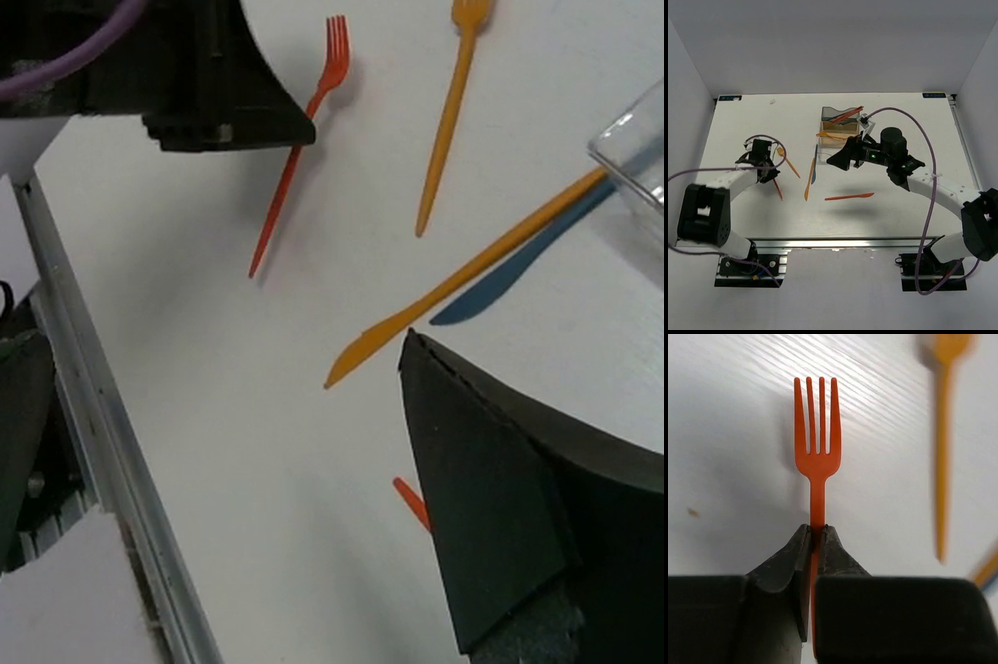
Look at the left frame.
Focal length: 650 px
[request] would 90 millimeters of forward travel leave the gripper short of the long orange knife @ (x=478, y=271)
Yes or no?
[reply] yes
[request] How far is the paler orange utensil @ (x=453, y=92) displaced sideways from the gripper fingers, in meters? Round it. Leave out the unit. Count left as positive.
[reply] -0.12
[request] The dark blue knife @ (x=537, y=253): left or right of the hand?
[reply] right
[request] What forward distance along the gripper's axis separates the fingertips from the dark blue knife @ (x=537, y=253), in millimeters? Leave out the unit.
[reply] 132
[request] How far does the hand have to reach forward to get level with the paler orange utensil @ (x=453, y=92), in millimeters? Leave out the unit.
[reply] 247
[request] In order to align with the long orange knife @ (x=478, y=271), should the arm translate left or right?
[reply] right
